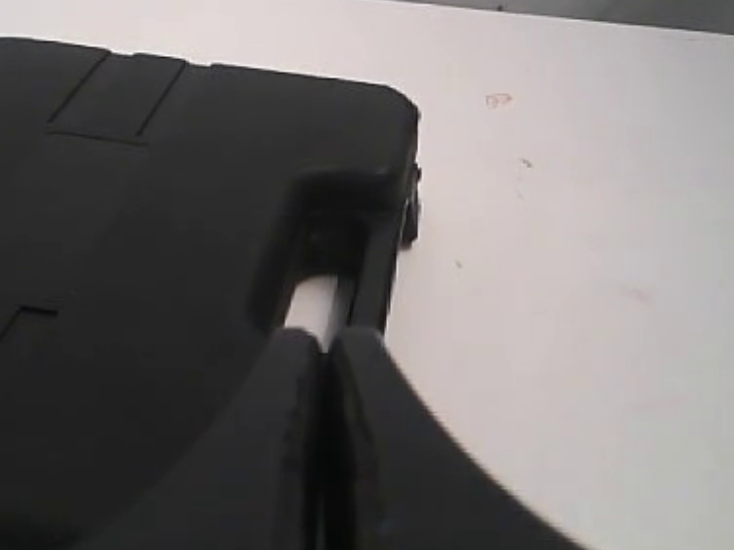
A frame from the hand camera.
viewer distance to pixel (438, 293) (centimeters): 43
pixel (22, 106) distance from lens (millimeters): 400
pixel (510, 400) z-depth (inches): 15
